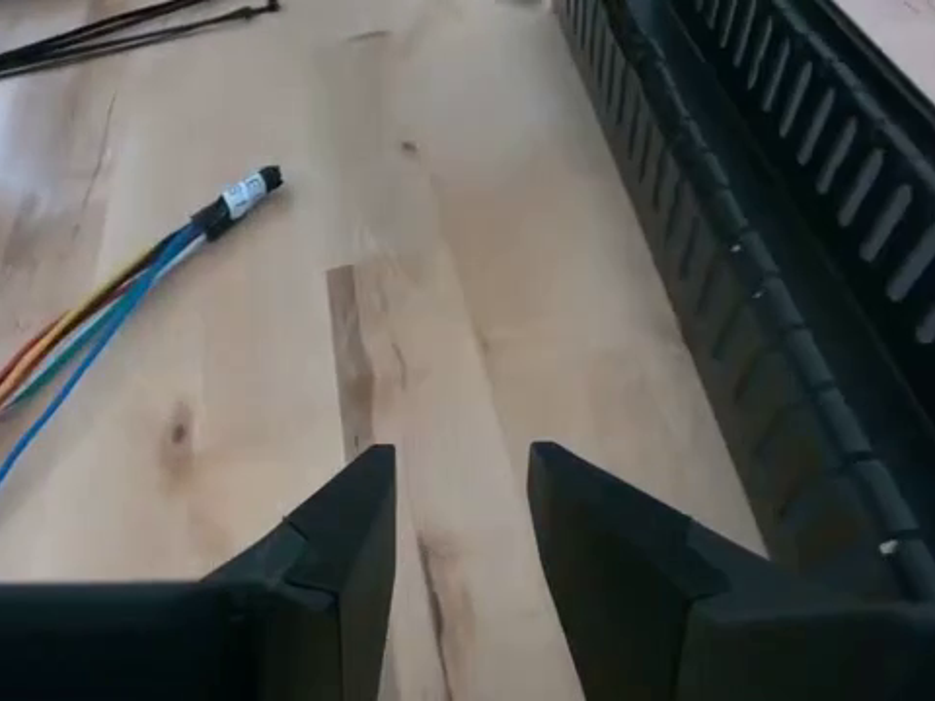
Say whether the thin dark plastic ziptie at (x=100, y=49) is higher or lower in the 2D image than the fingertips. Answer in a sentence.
The thin dark plastic ziptie at (x=100, y=49) is higher in the 2D image.
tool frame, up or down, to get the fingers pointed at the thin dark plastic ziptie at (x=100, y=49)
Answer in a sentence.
To aim directly at the thin dark plastic ziptie at (x=100, y=49), the end effector must shift, in its own frame, up.
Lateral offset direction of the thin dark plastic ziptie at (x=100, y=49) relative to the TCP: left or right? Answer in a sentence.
Compared with the jaws, the thin dark plastic ziptie at (x=100, y=49) is off to the left.
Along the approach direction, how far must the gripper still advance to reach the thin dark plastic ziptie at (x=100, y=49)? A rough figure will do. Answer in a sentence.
The thin dark plastic ziptie at (x=100, y=49) lies ahead of the gripper tips, along the gripper axis, by 11 inches.
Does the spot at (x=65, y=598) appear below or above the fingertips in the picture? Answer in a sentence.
In the picture, the spot at (x=65, y=598) is below the fingertips.
